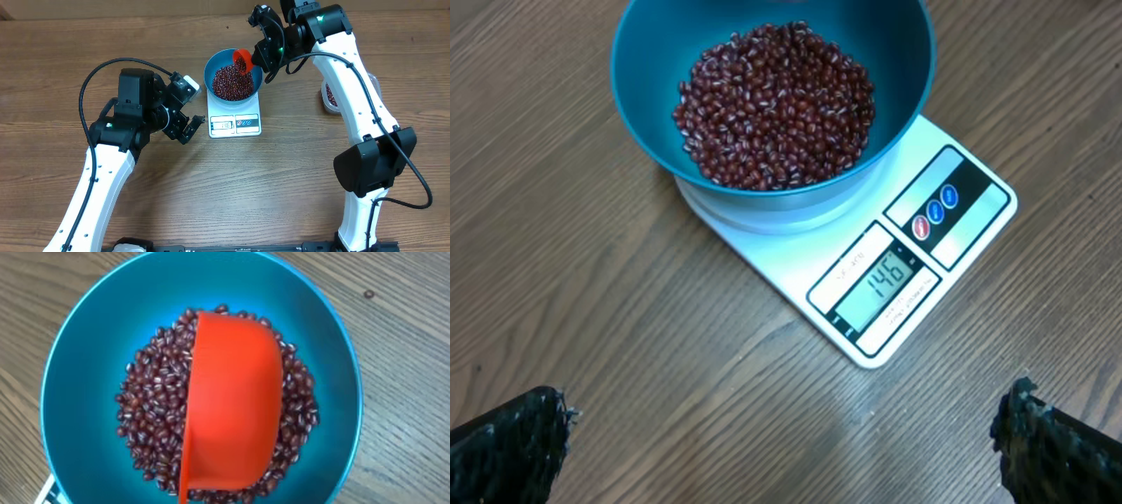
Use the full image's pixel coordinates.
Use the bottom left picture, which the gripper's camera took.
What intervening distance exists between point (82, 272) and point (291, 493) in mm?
246

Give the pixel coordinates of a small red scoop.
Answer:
(232, 410)

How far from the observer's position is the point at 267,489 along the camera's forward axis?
0.809 feet

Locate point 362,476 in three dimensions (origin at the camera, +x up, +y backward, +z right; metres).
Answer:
(-0.067, -0.283, 0.093)

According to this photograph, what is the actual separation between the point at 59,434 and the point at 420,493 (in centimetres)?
23.2

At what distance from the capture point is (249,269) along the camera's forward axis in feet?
0.746

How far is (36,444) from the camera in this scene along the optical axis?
1.072 feet

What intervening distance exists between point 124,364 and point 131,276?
0.207 ft

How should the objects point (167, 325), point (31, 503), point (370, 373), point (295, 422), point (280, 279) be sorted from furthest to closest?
1. point (31, 503)
2. point (370, 373)
3. point (167, 325)
4. point (295, 422)
5. point (280, 279)

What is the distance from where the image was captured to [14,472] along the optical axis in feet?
1.071

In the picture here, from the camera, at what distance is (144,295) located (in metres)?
0.248

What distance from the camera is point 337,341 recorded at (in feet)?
0.674

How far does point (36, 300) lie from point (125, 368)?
0.447 feet

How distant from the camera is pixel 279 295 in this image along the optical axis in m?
0.236

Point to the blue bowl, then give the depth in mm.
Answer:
[81,346], 237 mm

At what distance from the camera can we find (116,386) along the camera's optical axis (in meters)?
0.267

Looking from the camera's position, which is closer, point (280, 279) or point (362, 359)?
point (280, 279)

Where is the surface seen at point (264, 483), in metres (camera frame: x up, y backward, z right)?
(-0.063, -0.247, 0.024)

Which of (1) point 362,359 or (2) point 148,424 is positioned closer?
(2) point 148,424
